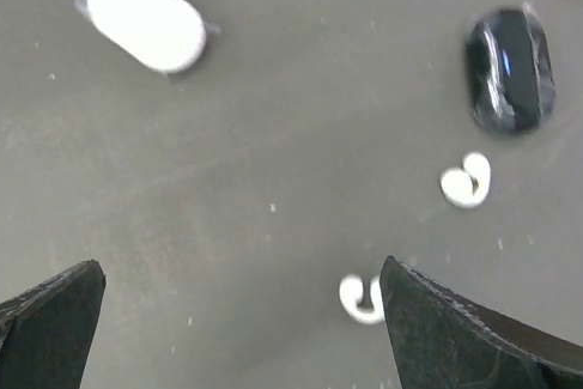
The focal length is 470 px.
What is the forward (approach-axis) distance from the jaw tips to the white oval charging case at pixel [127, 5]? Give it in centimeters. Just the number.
15.5

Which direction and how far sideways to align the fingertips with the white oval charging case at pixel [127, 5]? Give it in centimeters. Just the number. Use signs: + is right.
-6.1

